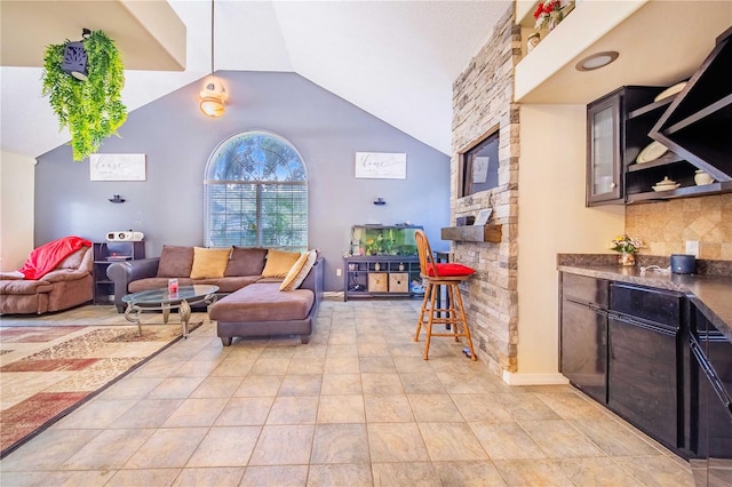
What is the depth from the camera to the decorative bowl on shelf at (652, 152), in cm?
187.7
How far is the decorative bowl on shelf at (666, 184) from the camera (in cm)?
179.5
